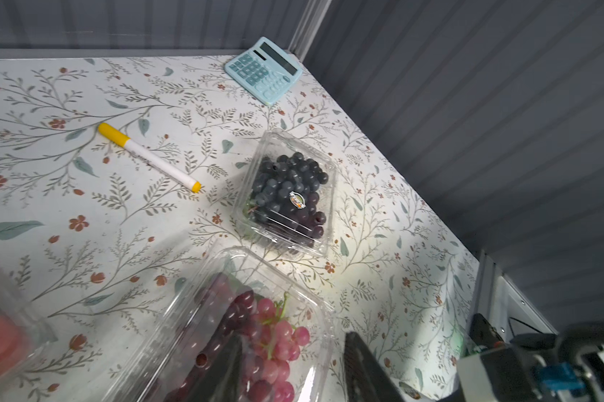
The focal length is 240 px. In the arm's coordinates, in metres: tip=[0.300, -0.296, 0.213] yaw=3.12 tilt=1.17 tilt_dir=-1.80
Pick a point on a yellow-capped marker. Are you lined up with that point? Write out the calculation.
Yellow-capped marker: pixel (105, 128)
Going straight down, the gripper lands at: (201, 381)
Offset right in the image ≈ -0.176 m
Offset up in the image ≈ 0.242 m
Image right, in the arm's axes = (cos(yaw), sin(yaw)) = (cos(3.12), sin(3.12)) = (-1.000, 0.022)
Image up, in the arm's axes = (-sin(yaw), cos(yaw)) = (-0.022, -1.000)
Move = offset right × image right + offset up × image up = -0.176 × (-1.000, 0.022) + 0.242 × (-0.022, -1.000) = (0.171, -0.246) m
New position = tip + move = (0.300, -0.296) + (0.171, -0.246) = (0.471, -0.542) m
Distance to move = √(0.171² + (-0.246)²) = 0.300 m
Lined up (within 0.02 m)? 0.300 ≥ 0.02, so no
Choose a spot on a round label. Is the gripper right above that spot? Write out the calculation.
Round label: pixel (297, 200)
Going straight down, the gripper lands at: (201, 381)
Offset right in the image ≈ 0.068 m
Offset up in the image ≈ 0.180 m
Image right, in the arm's axes = (cos(yaw), sin(yaw)) = (cos(3.12), sin(3.12)) = (-1.000, 0.022)
Image up, in the arm's axes = (-sin(yaw), cos(yaw)) = (-0.022, -1.000)
Move = offset right × image right + offset up × image up = 0.068 × (-1.000, 0.022) + 0.180 × (-0.022, -1.000) = (-0.072, -0.179) m
New position = tip + move = (0.300, -0.296) + (-0.072, -0.179) = (0.228, -0.475) m
Distance to move = √((-0.072)² + (-0.179)²) = 0.193 m
Lined up (within 0.02 m)? 0.193 ≥ 0.02, so no
